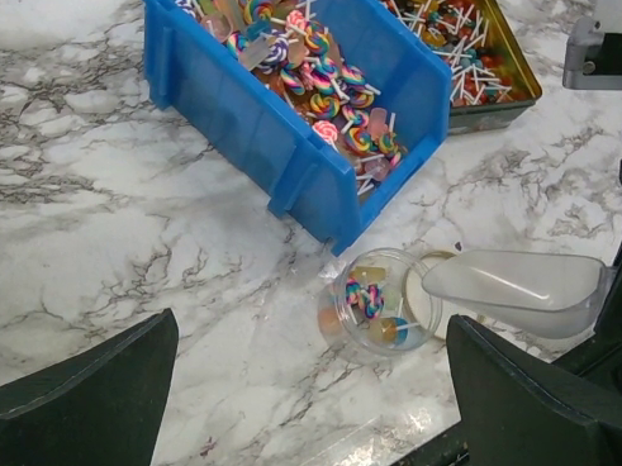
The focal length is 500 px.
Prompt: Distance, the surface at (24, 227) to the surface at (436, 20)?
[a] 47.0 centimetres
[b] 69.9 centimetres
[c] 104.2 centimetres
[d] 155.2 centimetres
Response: a

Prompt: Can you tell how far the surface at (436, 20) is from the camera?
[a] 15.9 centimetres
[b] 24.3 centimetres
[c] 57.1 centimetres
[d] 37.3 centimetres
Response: c

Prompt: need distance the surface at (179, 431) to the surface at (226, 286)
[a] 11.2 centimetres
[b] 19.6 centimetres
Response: a

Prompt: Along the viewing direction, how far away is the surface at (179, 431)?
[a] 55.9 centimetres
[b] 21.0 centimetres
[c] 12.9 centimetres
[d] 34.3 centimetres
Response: d

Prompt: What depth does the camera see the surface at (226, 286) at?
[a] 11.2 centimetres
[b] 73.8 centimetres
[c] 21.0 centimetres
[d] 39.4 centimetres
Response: d

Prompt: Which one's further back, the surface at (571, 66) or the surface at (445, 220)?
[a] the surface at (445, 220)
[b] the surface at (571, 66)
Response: a

